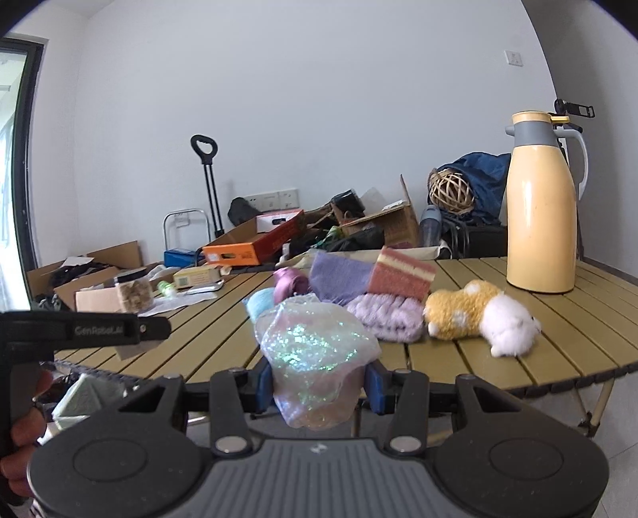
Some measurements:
Q1. Give me the range from the camera to the plush toy at (478, 318). A rough figure will do.
A1. From the lens, the plush toy at (478, 318) is about 29 centimetres away.

Q2. Please determine whether the crumpled iridescent plastic wrapper at (315, 354) is closer to the camera than the point at (316, 138). (yes/no)
A2. Yes.

Q3. Could you figure out which of the point at (529, 74) and the point at (418, 248) is farther away?
A3. Depth comparison of the point at (529, 74) and the point at (418, 248): the farther is the point at (529, 74).

Q4. Find out if the point at (245, 216) is farther than 80 centimetres from the camera
(yes/no)
A4. Yes.

Q5. Depth estimate for the point at (204, 64), please. A rough figure will do.
A5. Along the camera's viewing axis, the point at (204, 64) is 117 centimetres out.

Q6. depth of the point at (454, 241)
A rough figure will do.
A6. The distance from the camera to the point at (454, 241) is 71 centimetres.

Q7. How much distance separates the camera from the point at (120, 475)? A rough figure will do.
A7. The camera is separated from the point at (120, 475) by 4 centimetres.

